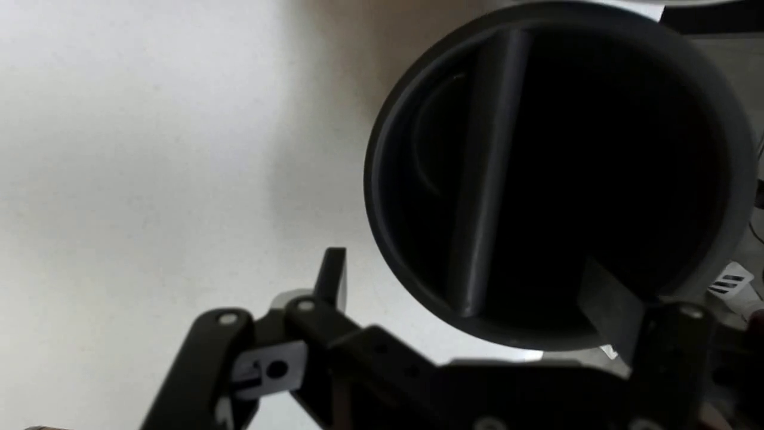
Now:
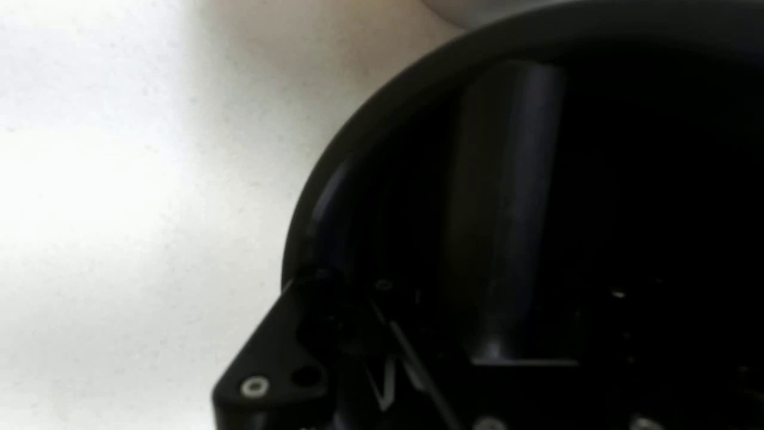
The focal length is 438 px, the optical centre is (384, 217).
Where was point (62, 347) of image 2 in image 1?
[193, 254]
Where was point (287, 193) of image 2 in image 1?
[362, 137]
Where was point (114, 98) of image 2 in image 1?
[232, 62]
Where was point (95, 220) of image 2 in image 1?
[217, 157]
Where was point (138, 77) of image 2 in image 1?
[249, 45]
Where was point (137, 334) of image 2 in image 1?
[247, 245]
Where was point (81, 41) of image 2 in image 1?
[207, 17]
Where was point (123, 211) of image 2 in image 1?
[237, 151]
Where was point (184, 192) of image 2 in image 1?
[283, 136]
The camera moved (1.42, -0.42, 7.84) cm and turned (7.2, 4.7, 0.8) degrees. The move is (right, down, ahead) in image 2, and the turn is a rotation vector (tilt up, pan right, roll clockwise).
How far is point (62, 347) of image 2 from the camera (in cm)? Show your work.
In image 1: (193, 254)
Lens distortion: small
Corrected for the turn = (193, 254) rotated by (-7.2, -4.7, -0.8) degrees = (145, 316)
Disparity in x = 145 - 62 = 83 px
Pixels from centre = 145 - 384 = -239 px
Depth = (focal length * move right - pixels from centre * move ahead) / disparity = (438 * 1.42 - (-239) * 7.84) / 83 = (621.96 - (-1873.76)) / 83 = 2495.72 / 83 = 30.1 cm
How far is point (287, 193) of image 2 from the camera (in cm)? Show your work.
In image 1: (362, 137)
Lens distortion: small
Corrected for the turn = (362, 137) rotated by (-7.2, -4.7, -0.8) degrees = (326, 193)
Disparity in x = 326 - 287 = 39 px
Pixels from centre = 326 - 384 = -58 px
Depth = (focal length * move right - pixels from centre * move ahead) / disparity = (438 * 1.42 - (-58) * 7.84) / 39 = (621.96 - (-454.72)) / 39 = 1076.68 / 39 = 27.6 cm
